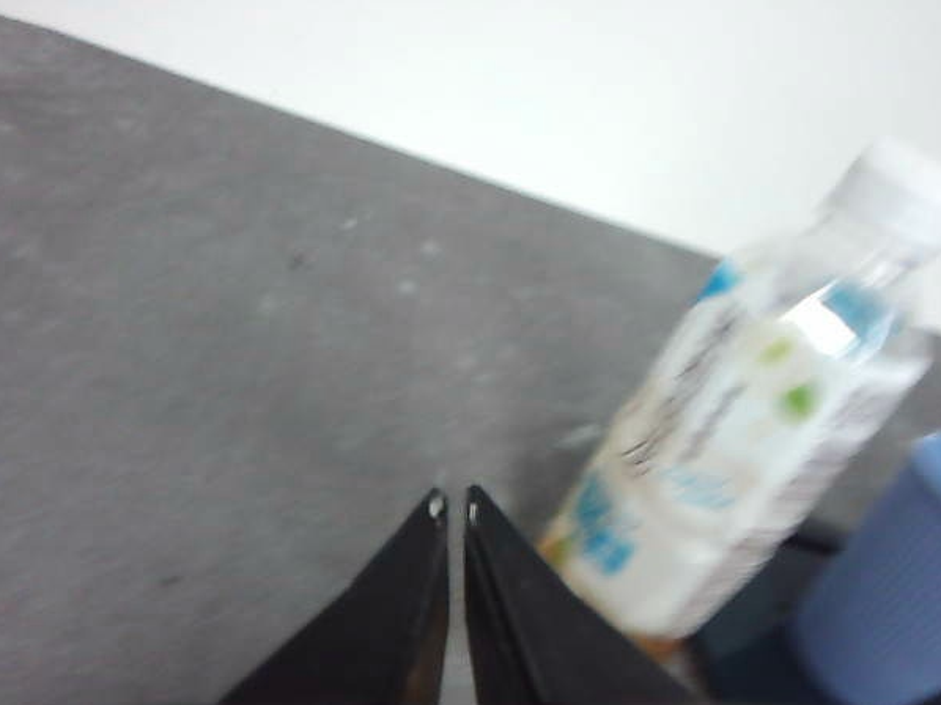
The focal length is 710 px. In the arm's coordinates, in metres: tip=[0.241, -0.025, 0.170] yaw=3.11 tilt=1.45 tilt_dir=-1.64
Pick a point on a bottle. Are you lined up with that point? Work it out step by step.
Bottle: pixel (797, 351)
Going straight down, the gripper lands: below the picture
Gap right in the picture ~ 0.088 m
Gap up in the picture ~ 0.074 m
Picture right, in the arm's axes = (cos(yaw), sin(yaw)) = (cos(3.11), sin(3.11)) = (-1.000, 0.032)
Picture up, in the arm's axes = (-sin(yaw), cos(yaw)) = (-0.032, -1.000)
Move = gap right * picture right + gap up * picture up = 0.088 * (-1.000, 0.032) + 0.074 * (-0.032, -1.000) = (-0.090, -0.071) m
Goal = tip + move = (0.241, -0.025) + (-0.090, -0.071) = (0.151, -0.096) m
Length of the move = sqrt((-0.090)**2 + (-0.071)**2) = 0.115 m
Lined up (within 0.02 m)? 0.115 >= 0.02, so no
